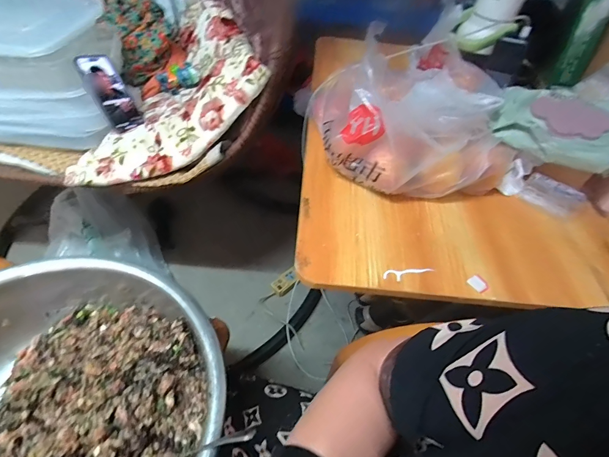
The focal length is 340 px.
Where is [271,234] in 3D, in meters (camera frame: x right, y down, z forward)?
(-0.145, 0.029, 1.522)

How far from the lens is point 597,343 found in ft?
0.60

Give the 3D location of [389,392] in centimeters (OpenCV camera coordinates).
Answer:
(7.3, 14.0, 29.2)

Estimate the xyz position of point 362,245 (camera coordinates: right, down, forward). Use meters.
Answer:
(0.084, 0.025, 0.491)

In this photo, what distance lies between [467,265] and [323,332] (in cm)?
69.3

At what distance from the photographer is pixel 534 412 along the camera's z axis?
18.6 centimetres

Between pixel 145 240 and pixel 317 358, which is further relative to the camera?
pixel 145 240

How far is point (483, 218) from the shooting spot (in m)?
0.56

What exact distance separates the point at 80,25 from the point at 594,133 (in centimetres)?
95.7

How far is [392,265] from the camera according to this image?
0.48 meters

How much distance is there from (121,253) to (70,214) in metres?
0.21

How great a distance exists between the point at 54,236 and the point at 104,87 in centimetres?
66.2

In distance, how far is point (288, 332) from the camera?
3.455ft

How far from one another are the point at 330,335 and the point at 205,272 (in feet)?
1.55

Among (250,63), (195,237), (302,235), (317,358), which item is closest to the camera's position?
(302,235)

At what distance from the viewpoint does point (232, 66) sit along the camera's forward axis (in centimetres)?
63.7

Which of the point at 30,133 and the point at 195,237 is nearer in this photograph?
the point at 30,133

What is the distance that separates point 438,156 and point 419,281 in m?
0.18

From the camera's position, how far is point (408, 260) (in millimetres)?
486

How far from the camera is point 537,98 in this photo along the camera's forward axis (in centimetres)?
58.1

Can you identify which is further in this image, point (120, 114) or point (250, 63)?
point (120, 114)

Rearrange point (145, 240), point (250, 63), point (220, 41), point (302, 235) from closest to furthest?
1. point (302, 235)
2. point (250, 63)
3. point (220, 41)
4. point (145, 240)

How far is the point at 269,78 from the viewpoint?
0.60m
